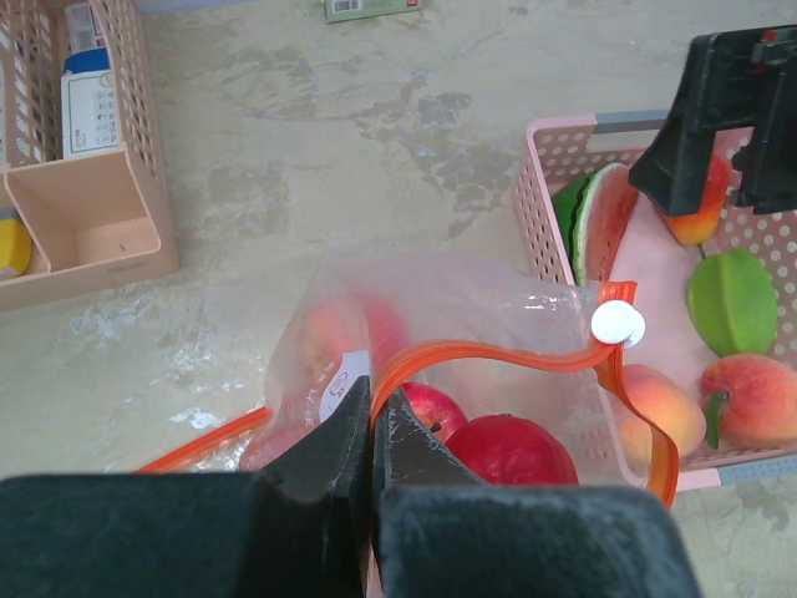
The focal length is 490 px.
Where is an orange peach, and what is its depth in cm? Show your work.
Position in the image: (760, 408)
Endpoints: (749, 354), (749, 446)
Size in pixels = 446 − 354 = 92 px
Actual size ≈ 7.0 cm
Distance = focal length × actual size / size in pixels = 490 × 7.0 / 92 = 37.3 cm
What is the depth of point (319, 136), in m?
0.478
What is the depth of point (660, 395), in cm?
33.2
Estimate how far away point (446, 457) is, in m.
0.089
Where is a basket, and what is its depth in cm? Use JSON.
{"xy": [95, 214], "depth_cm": 40.6}
